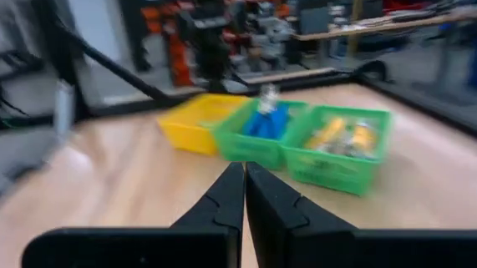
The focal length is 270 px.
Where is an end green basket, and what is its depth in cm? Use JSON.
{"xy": [341, 173], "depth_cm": 31.3}
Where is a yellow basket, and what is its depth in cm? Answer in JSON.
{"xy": [197, 119], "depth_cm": 56.3}
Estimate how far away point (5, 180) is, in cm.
47.0
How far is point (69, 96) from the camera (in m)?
0.67
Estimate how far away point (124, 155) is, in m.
0.50
